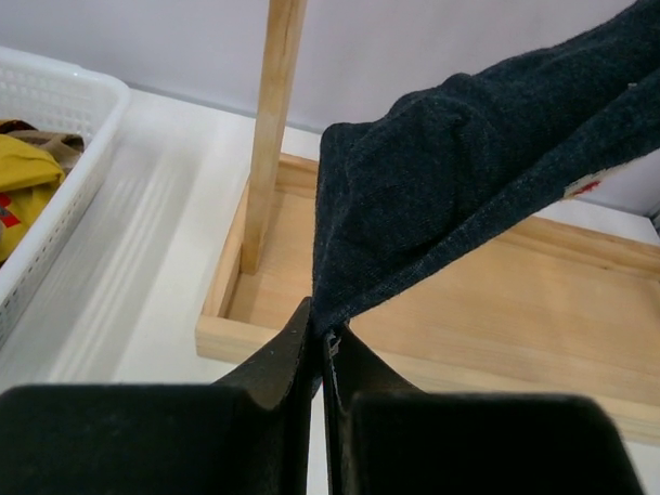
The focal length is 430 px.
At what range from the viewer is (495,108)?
11.0 cm

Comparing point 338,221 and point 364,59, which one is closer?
point 338,221

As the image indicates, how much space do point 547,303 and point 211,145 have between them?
0.457 m

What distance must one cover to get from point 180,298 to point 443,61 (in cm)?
42.9

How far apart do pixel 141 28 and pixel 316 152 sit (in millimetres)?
281

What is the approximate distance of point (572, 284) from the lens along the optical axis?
52.6 cm

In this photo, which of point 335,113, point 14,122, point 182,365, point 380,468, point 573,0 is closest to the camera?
point 380,468

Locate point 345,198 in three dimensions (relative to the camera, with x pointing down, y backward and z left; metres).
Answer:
(-0.014, -0.121, -0.004)

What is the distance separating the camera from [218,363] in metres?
0.375

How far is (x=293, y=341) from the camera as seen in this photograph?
102mm

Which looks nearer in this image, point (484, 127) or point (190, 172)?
point (484, 127)

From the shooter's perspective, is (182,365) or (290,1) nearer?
(290,1)

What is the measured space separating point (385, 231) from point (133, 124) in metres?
0.532

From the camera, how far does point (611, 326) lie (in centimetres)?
49.7

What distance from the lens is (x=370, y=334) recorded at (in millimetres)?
421

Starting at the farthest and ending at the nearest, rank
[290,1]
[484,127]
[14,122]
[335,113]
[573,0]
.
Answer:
[335,113], [573,0], [14,122], [290,1], [484,127]

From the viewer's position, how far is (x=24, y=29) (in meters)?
0.569

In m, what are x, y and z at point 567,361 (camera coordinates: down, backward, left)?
(0.122, -0.452, -0.254)

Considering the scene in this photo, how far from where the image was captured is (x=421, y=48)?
1.740 ft

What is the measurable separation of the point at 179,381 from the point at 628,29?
0.365 m

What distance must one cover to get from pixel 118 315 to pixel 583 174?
388 millimetres

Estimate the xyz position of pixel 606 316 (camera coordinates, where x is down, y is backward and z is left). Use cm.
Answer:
(8.3, -50.5, -33.1)

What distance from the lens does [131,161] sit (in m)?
0.500
